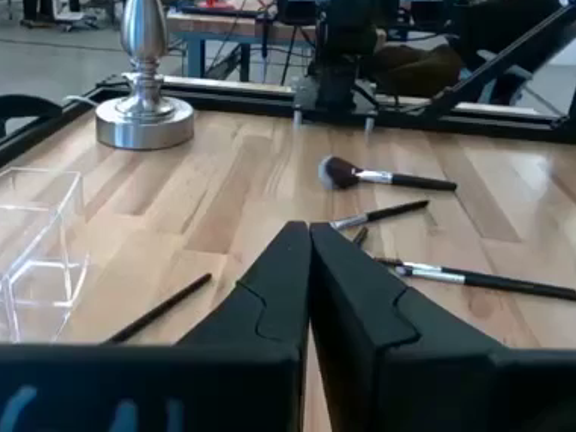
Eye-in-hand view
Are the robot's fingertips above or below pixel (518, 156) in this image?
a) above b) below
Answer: b) below
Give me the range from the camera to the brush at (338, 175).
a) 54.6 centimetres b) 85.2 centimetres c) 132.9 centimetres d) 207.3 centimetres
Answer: a) 54.6 centimetres
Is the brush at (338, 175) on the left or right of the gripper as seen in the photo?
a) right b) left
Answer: a) right
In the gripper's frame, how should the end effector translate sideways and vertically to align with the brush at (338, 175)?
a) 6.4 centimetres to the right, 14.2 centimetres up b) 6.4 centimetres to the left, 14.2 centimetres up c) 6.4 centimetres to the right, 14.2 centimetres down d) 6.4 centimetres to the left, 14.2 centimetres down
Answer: c) 6.4 centimetres to the right, 14.2 centimetres down
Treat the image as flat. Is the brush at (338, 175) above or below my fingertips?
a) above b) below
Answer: a) above
